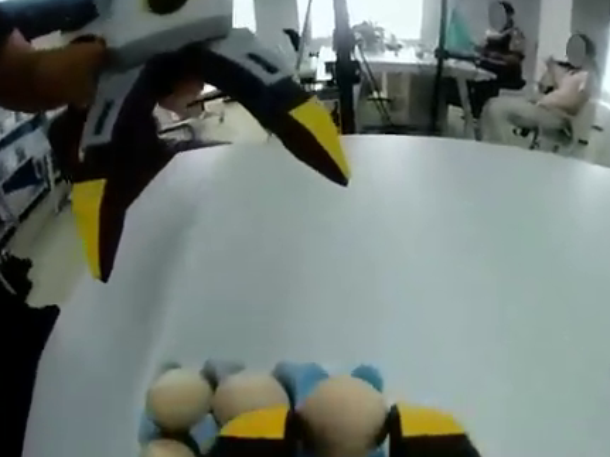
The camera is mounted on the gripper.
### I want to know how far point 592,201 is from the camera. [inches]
12.1 inches

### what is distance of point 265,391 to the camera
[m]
0.135 meters

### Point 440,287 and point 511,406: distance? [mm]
114 millimeters

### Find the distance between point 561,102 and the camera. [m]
1.203 meters

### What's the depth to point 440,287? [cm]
22.3 centimeters

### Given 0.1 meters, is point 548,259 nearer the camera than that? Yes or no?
No

